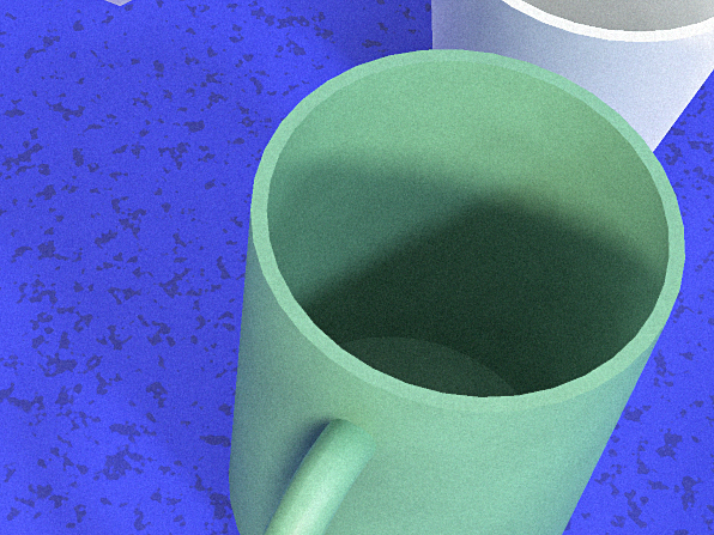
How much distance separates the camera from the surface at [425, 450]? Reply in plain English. 0.312 meters or so.
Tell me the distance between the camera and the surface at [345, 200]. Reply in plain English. The camera is 0.373 meters from the surface at [345, 200].
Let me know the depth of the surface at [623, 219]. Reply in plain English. The surface at [623, 219] sits about 0.347 meters away.
